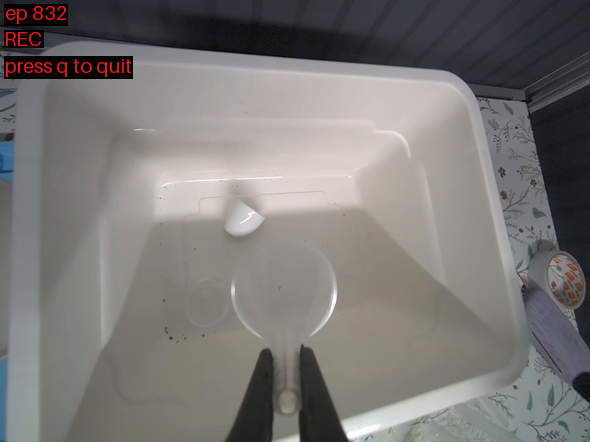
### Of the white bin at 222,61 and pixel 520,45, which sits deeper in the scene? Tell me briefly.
For the white bin at 222,61 versus pixel 520,45, the deeper object is pixel 520,45.

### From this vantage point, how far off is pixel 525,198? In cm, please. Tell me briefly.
The camera is separated from pixel 525,198 by 46.9 centimetres.

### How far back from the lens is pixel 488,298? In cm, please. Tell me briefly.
From where the picture was taken, pixel 488,298 is about 21.6 centimetres away.

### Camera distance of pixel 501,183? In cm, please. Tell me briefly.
In camera coordinates, pixel 501,183 has a depth of 45.8 centimetres.

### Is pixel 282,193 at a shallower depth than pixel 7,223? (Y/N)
N.

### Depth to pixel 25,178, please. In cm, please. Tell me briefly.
The distance between the lens and pixel 25,178 is 12.3 centimetres.

